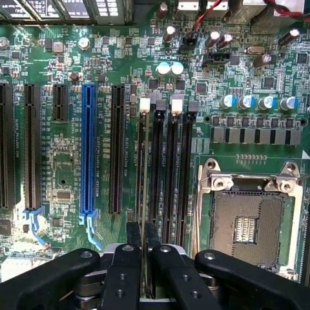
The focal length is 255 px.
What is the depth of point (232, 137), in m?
0.173
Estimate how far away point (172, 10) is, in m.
0.170
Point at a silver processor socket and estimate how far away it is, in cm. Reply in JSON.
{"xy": [247, 223], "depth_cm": 18.3}
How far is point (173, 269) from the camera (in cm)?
9.1
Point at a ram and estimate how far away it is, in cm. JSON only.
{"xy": [141, 168], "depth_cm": 18.2}
